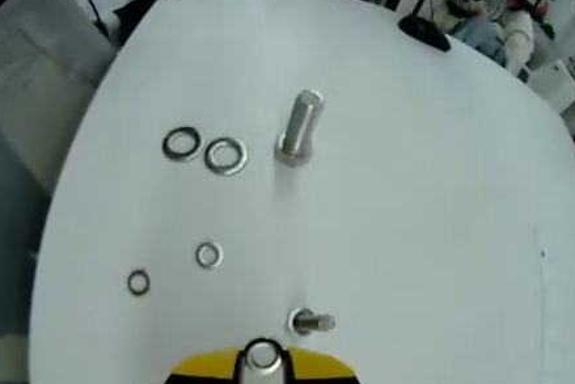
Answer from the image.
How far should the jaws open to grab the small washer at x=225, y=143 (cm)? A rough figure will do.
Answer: 3 centimeters.
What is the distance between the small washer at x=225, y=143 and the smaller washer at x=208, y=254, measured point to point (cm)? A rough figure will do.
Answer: 10 centimeters.
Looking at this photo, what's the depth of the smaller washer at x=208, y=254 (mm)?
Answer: 196 millimeters.
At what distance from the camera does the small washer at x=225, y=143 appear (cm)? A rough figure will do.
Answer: 23 centimeters.
